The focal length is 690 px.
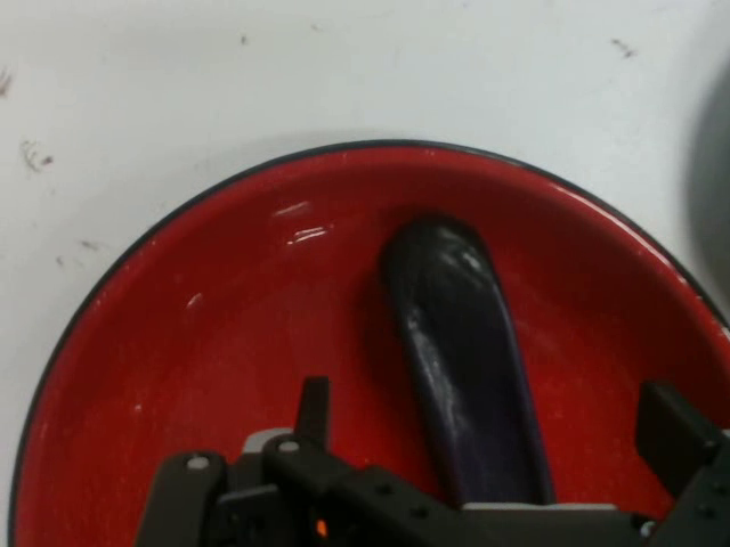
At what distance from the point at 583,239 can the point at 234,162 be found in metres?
0.138

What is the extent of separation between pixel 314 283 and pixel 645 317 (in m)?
0.118

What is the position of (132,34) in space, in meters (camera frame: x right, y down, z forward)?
(-0.097, -0.100, 0.291)

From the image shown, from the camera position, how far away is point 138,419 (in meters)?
0.251

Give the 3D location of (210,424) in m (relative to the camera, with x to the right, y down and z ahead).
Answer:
(-0.057, 0.056, 0.255)

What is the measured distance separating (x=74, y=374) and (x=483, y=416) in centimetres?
13.5

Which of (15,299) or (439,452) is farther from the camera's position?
(15,299)

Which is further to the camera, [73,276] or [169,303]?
[73,276]

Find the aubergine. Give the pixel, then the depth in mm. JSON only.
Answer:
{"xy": [462, 354], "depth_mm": 221}

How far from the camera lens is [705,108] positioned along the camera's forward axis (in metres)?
0.270

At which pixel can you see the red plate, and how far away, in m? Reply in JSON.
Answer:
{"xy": [170, 364], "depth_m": 0.254}

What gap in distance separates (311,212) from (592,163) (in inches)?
4.37

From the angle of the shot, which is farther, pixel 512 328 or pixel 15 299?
pixel 15 299

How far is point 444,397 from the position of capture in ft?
0.722

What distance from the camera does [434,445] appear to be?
0.736 ft

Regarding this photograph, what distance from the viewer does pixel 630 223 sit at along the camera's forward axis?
227 millimetres

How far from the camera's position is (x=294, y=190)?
0.243 metres

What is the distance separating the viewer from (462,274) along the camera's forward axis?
22.4cm

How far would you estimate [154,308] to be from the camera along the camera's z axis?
0.806 ft
